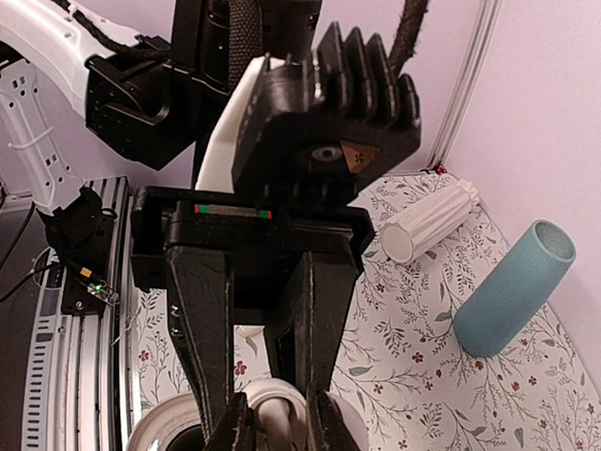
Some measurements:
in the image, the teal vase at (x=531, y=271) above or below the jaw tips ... above
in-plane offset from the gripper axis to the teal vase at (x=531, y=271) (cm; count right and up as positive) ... (29.9, -10.2)
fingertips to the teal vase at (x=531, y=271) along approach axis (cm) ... 21.5
